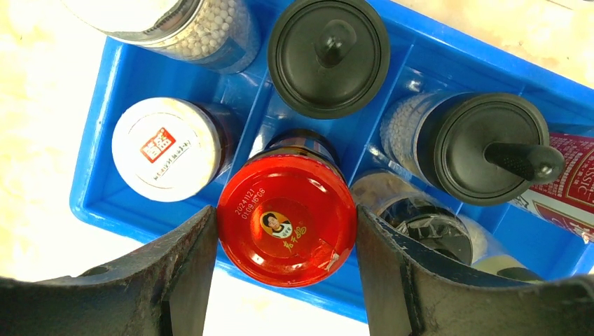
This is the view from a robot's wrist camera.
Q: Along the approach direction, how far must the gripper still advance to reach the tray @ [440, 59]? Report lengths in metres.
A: 0.105 metres
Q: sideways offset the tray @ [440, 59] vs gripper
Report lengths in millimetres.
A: Right 100 millimetres
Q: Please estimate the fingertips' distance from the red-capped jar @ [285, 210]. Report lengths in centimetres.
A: 1.9 centimetres
